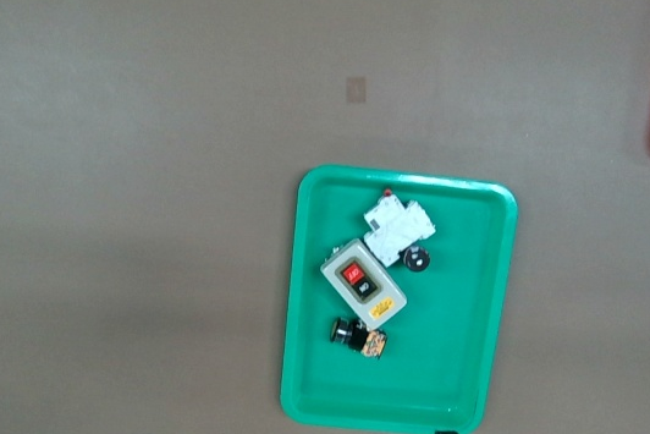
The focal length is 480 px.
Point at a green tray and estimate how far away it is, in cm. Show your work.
Position in the image: (427, 386)
Endpoints: (385, 430), (410, 173)
Apparent span = √((410 - 385)² + (430 - 173)²) = 258 px
Physical span ≈ 33.1 cm
Depth = focal length · physical span / apparent span = 480 · 33.1 / 258 = 61.6 cm
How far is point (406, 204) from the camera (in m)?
0.58
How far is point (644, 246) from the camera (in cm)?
59.7
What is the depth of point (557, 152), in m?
0.57
